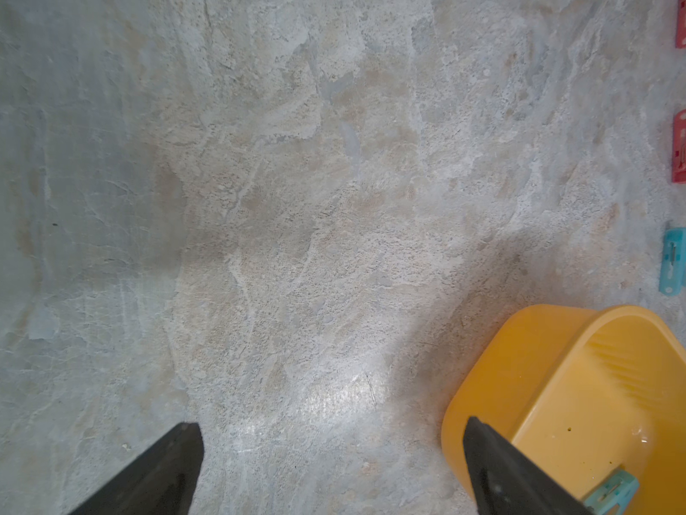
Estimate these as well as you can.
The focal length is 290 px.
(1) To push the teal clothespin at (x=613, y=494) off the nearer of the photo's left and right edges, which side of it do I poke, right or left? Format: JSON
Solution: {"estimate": "left"}
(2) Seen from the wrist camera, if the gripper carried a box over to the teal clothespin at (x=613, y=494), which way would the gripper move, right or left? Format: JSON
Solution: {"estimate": "right"}
